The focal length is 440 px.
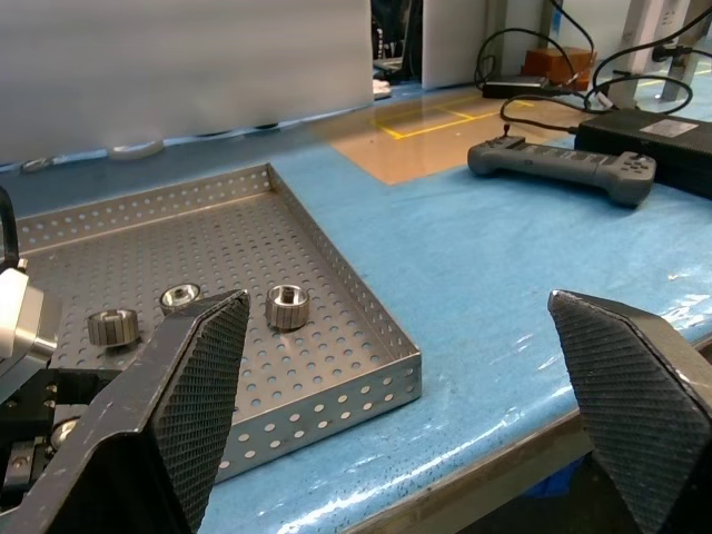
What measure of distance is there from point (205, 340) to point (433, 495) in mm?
216

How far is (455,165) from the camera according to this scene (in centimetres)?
62.2

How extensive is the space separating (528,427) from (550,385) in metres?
0.037

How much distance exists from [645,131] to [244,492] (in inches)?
22.75

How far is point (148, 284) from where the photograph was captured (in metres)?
0.438

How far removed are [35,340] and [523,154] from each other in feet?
1.719

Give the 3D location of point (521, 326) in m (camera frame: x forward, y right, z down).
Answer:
(0.338, 0.132, 0.042)

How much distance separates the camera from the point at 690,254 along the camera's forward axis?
0.394 metres

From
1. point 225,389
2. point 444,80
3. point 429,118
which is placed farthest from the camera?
point 444,80

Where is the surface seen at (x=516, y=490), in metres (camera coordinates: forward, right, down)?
(0.283, 0.108, 0.141)

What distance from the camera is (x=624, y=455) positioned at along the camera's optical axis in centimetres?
7.5

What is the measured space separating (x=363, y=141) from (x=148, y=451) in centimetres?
72.5

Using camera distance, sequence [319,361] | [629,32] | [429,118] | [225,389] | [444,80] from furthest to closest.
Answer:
[444,80] → [429,118] → [629,32] → [319,361] → [225,389]

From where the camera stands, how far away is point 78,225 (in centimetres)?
52.9

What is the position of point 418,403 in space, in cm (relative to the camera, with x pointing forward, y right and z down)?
(28.7, 4.5, 8.6)

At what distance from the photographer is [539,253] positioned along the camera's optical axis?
0.419 m

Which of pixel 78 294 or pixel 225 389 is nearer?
pixel 225 389

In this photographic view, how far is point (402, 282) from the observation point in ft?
1.312

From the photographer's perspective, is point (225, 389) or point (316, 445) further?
point (316, 445)

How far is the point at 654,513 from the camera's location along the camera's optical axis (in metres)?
0.067

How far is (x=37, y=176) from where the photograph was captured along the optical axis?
0.735 meters

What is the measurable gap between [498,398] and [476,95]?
0.800m

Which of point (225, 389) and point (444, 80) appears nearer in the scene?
point (225, 389)
